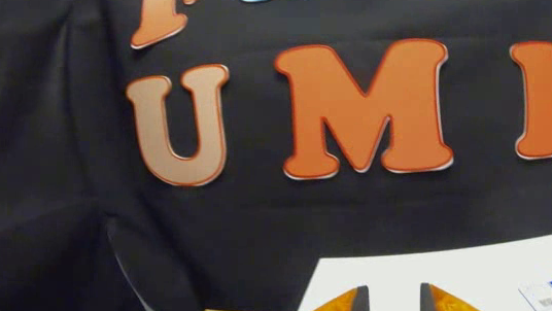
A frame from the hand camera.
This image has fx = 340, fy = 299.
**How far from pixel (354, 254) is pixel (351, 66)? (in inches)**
About 18.9 in, straight-line.

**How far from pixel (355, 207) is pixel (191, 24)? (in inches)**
About 24.8 in, straight-line.

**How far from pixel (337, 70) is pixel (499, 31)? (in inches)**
About 15.0 in, straight-line.

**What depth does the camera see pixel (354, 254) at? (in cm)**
71.7 cm or so.

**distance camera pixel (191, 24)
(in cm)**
Close to 74.1 cm.

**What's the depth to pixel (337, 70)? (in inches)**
I'd estimate 25.7 in.

